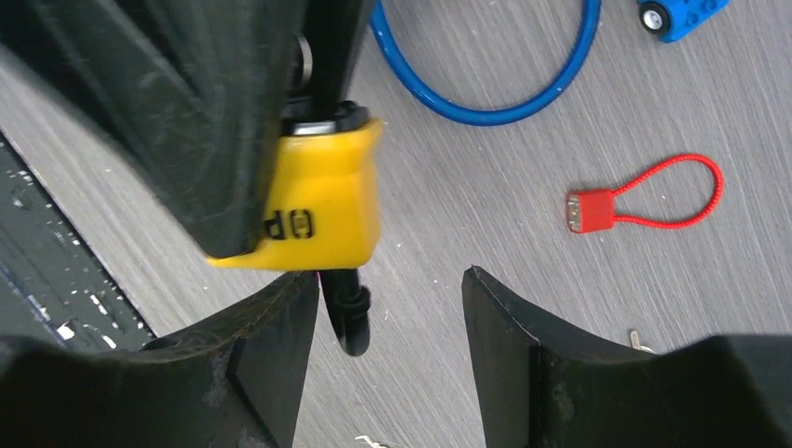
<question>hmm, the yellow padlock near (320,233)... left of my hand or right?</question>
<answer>left</answer>
